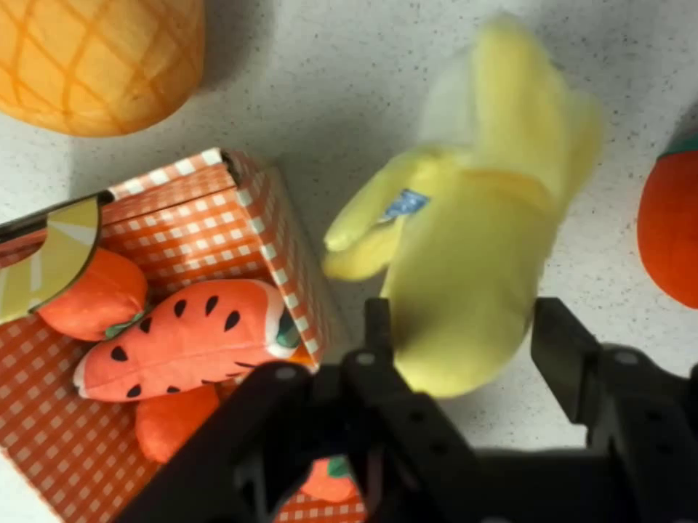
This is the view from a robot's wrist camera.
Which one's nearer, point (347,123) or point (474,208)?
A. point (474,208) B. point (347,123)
A.
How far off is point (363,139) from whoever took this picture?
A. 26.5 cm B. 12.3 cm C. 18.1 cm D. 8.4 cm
A.
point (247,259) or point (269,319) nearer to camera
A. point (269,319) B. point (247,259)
A.
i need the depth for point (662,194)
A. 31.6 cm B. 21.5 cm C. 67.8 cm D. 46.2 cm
B.
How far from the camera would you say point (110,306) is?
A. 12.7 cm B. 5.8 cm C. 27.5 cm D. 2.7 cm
C.
